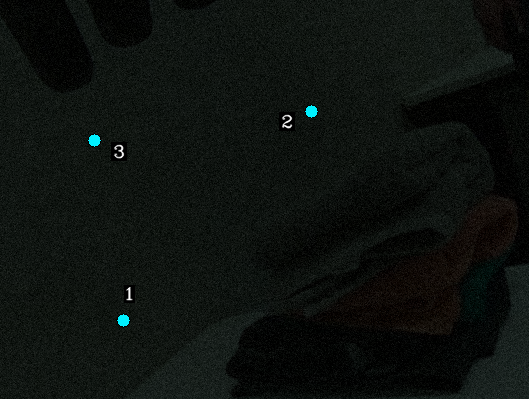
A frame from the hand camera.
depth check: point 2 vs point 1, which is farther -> Point 2
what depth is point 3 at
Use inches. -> Approximately 34.4 in
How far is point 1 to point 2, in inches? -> Approximately 26.2 in
